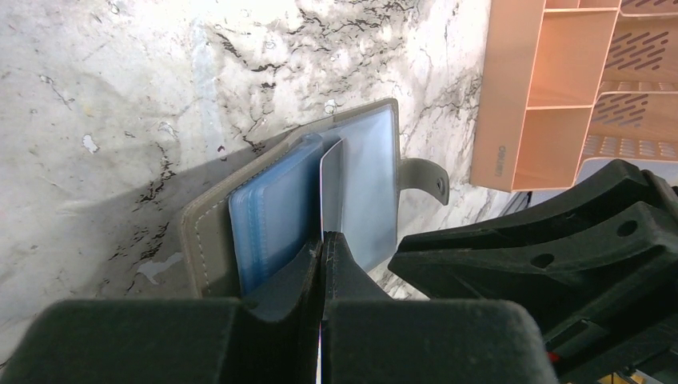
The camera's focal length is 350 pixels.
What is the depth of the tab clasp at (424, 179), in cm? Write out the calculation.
Actual size ~ 1.9 cm
Opposite edges: (421, 190), (430, 162)
Apparent size = sqrt((430 - 421)**2 + (190 - 162)**2) = 29 px
Distance from the camera = focal length * actual size / apparent size = 350 * 1.9 / 29 = 22.9 cm
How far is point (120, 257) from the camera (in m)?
0.104
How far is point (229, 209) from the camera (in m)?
0.102
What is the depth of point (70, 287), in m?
0.095
